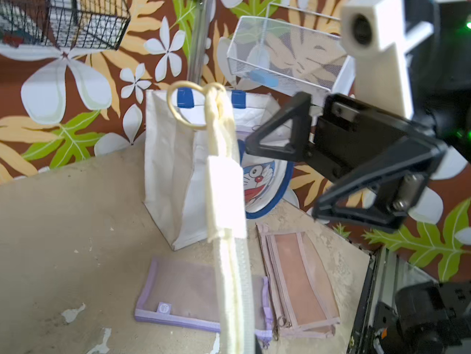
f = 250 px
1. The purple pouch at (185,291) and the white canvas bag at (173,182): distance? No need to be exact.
~19 cm
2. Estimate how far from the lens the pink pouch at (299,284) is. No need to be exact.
~49 cm
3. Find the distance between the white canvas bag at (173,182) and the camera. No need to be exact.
~47 cm
